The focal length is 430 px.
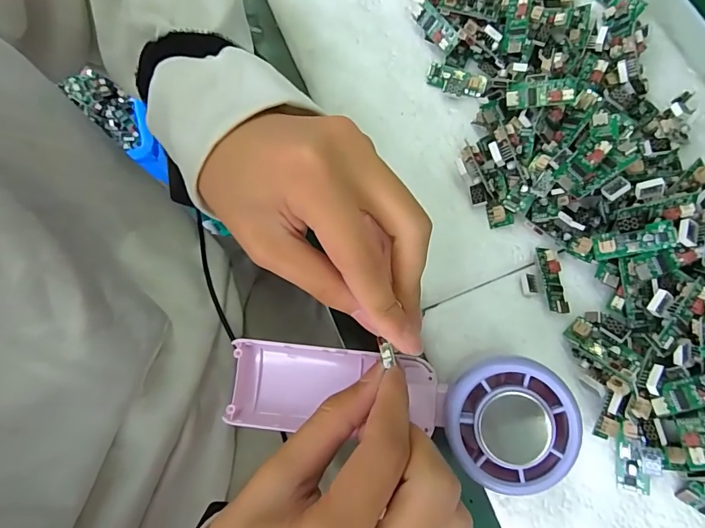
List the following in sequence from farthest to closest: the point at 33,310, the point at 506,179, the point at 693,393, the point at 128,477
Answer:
the point at 128,477, the point at 506,179, the point at 33,310, the point at 693,393

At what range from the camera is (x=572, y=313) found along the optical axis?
0.774 ft

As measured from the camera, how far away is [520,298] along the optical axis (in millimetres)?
245

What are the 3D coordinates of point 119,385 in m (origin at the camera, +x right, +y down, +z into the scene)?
(-0.135, 0.071, 0.264)

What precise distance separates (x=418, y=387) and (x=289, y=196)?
10.8cm

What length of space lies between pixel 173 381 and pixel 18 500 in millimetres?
93

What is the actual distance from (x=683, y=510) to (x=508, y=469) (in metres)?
0.118

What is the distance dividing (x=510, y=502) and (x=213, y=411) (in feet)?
0.708

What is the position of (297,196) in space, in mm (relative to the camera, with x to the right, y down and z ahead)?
(-21, -27, 170)

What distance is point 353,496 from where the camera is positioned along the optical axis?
0.145 metres

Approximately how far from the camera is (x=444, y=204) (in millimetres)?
263

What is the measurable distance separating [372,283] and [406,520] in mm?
85

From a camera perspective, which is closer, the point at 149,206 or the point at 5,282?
the point at 5,282

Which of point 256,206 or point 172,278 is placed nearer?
point 256,206

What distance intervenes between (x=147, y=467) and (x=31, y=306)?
12.5 centimetres

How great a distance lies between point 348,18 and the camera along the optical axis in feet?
1.003

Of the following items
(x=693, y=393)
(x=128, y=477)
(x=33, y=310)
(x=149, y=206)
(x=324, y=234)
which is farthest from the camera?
(x=149, y=206)

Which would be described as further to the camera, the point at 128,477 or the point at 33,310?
the point at 128,477

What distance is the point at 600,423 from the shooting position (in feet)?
0.698

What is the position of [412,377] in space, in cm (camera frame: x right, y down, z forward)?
(2.9, 5.4, 20.4)

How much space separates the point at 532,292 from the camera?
242 millimetres

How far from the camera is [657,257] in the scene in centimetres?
21.7

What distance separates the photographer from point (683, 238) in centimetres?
20.9
